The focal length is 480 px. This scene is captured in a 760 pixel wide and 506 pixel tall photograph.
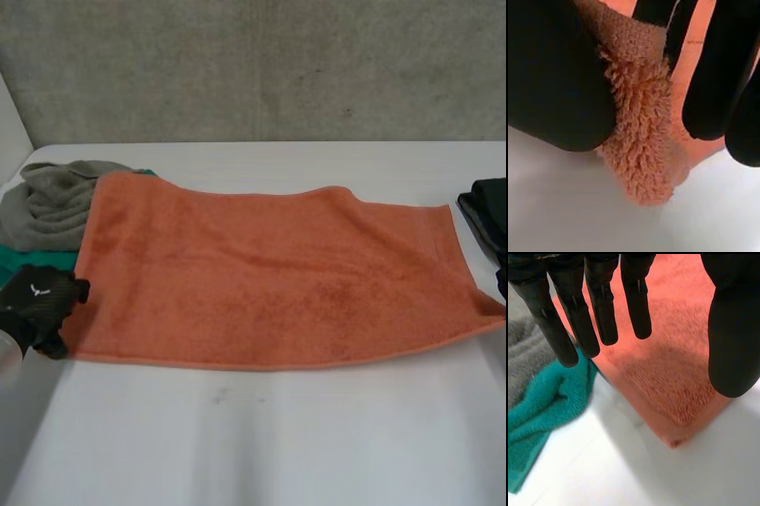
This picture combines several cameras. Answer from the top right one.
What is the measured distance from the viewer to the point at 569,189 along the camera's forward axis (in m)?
0.202

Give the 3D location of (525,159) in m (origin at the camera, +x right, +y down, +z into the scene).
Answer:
(-0.044, 0.014, 0.202)

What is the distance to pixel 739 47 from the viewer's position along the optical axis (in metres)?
0.135

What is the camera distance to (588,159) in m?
0.218

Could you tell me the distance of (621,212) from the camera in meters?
0.208

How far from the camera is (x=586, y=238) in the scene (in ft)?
0.625

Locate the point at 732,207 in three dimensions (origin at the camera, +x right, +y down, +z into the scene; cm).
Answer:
(5.2, 4.3, 24.6)

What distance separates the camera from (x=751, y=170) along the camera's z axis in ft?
0.907

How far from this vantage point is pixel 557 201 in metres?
0.196

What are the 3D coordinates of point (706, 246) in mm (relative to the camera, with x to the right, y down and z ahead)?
(34, 57, 219)

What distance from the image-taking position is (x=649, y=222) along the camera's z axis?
0.212 meters

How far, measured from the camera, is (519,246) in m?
0.175
